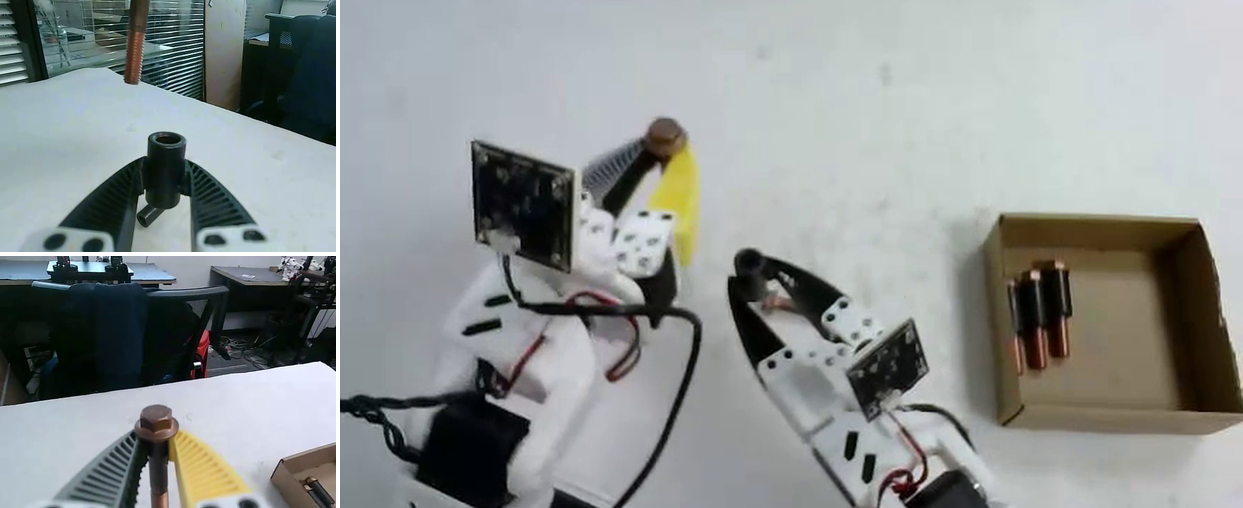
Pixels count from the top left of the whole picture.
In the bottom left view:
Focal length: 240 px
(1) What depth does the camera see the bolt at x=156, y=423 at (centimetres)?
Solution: Its depth is about 11 centimetres.
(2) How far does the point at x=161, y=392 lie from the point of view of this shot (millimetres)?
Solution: The point at x=161, y=392 sits about 621 millimetres away.
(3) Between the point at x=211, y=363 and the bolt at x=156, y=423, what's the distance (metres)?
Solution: That's roughly 2.14 metres.
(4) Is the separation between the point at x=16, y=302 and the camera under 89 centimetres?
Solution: no
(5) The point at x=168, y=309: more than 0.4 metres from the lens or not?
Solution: yes
